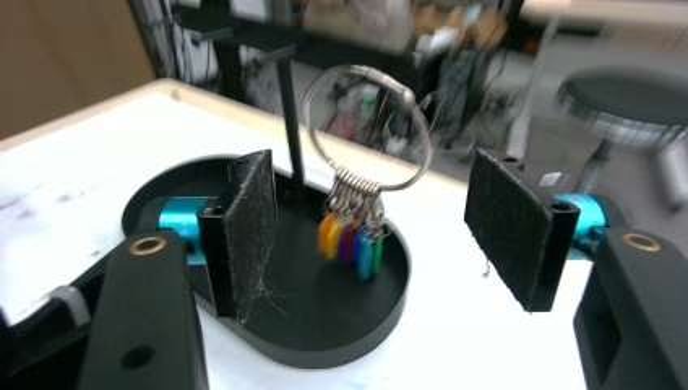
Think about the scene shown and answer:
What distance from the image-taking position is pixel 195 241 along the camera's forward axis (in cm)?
8.3

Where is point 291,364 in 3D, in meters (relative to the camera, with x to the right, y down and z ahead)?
(-0.037, 0.121, 0.250)

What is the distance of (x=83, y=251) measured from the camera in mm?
348

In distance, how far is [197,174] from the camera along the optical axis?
0.415 m

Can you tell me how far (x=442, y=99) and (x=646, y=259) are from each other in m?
1.676

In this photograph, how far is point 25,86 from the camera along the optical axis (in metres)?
1.440

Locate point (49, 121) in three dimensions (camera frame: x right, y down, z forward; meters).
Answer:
(-1.295, -0.323, 1.540)

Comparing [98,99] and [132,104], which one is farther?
[98,99]

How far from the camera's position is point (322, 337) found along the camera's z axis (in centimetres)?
27.2

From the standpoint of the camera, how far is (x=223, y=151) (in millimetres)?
492

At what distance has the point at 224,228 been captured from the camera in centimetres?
7.6

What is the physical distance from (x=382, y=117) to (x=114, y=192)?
4.461ft

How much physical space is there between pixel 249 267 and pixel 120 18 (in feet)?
6.471

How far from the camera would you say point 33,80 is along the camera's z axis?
4.754ft

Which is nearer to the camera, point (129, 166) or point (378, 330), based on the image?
point (378, 330)

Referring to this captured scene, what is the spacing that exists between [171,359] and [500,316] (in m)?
0.292

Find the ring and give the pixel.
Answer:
(369, 129)

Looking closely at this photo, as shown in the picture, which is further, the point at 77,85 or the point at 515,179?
the point at 77,85
